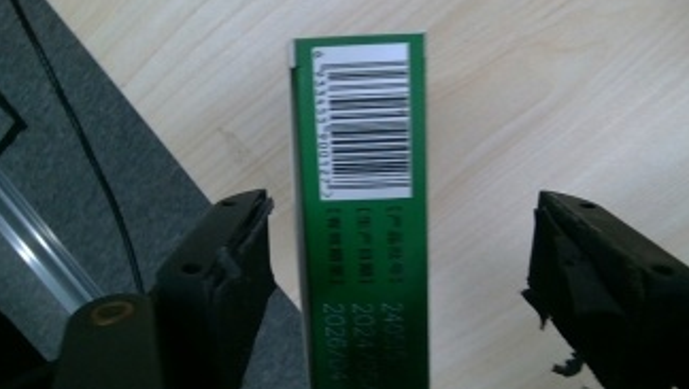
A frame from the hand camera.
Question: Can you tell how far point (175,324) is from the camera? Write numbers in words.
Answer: seventy-two millimetres

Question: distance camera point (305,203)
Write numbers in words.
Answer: ninety-nine millimetres

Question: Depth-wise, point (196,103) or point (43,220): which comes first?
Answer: point (196,103)

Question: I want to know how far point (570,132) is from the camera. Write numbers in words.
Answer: two hundred twenty-three millimetres

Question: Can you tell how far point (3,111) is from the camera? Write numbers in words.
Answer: nine hundred fifty-six millimetres

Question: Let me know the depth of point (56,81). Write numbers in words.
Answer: nine hundred twenty-eight millimetres

